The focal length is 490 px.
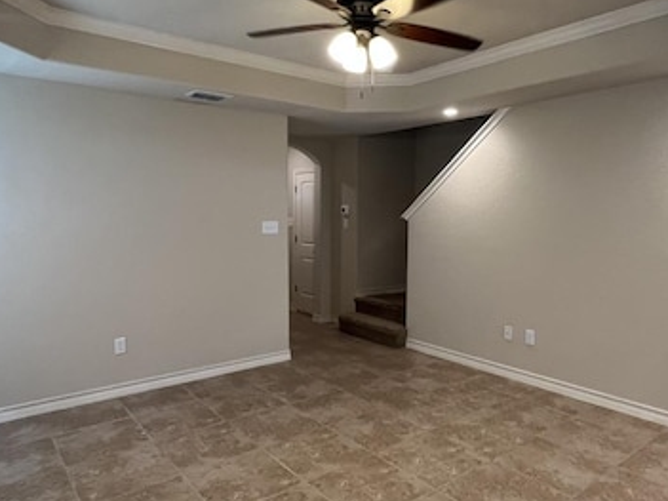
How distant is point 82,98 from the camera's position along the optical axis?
12.3 ft

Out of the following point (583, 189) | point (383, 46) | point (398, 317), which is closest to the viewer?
point (383, 46)

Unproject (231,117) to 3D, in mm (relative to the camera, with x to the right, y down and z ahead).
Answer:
(-900, -1196, 4432)

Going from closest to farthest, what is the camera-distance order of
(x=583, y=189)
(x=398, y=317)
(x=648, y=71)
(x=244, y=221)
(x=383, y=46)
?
(x=383, y=46) < (x=648, y=71) < (x=583, y=189) < (x=244, y=221) < (x=398, y=317)

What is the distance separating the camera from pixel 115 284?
4.02 m

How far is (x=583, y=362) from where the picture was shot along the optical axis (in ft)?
12.6

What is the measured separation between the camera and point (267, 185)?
4704mm

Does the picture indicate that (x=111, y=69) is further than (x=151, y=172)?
No

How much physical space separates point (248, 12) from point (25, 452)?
3.03 metres

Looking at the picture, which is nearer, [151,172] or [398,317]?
[151,172]

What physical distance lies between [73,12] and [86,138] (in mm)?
956

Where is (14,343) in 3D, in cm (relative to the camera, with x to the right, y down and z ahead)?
(-225, 65, 363)

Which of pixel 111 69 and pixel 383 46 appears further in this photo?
pixel 111 69

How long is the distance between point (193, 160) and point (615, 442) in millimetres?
3806

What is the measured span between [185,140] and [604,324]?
3.69 metres

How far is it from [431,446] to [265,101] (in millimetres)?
2935

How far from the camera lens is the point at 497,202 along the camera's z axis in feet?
14.5

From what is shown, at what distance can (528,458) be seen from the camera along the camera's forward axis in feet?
9.75

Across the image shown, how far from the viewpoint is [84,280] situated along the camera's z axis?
3884mm

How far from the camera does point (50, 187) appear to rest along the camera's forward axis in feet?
12.1

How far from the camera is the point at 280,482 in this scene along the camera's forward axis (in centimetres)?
277

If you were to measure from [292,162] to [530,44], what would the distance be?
413 centimetres

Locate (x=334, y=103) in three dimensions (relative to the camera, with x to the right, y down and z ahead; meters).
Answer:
(0.02, -1.34, 4.45)
